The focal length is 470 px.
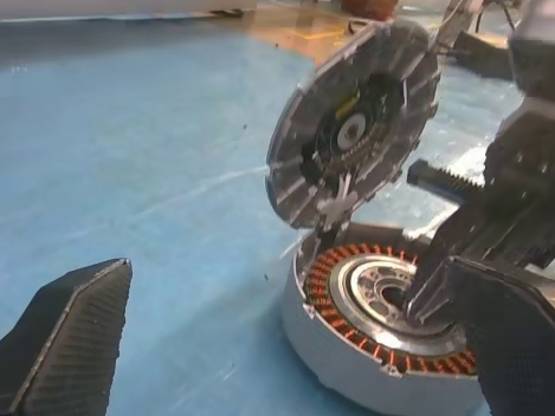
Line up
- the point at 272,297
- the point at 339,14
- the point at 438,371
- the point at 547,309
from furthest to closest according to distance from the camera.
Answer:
the point at 339,14 > the point at 272,297 > the point at 438,371 > the point at 547,309

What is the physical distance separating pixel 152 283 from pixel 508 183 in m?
0.159

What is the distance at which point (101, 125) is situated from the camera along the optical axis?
13.68 inches

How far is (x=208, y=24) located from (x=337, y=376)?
684 millimetres

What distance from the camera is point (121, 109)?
1.250 ft

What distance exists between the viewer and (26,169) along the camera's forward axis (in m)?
0.275

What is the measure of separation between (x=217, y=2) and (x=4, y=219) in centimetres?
70.0

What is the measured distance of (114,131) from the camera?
13.46 inches

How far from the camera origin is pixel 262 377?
18.0 centimetres

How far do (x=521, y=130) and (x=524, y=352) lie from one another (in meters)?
0.145

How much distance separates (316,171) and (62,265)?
4.96 inches

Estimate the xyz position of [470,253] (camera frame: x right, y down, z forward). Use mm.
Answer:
(75, 18, 186)

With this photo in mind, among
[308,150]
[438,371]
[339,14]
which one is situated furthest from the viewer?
[339,14]

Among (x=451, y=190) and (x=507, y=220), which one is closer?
(x=507, y=220)

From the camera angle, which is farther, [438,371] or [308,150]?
[308,150]

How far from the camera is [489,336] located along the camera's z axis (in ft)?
0.277

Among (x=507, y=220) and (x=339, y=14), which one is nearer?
(x=507, y=220)

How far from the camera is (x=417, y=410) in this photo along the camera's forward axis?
0.164 meters

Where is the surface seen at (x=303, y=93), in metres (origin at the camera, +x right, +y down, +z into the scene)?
(0.009, -0.038, 0.159)

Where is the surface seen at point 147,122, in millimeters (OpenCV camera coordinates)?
(-104, -69, 369)

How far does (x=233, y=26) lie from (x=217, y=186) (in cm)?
53.4

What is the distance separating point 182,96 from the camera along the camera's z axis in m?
0.434

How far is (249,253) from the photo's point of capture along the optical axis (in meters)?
0.247
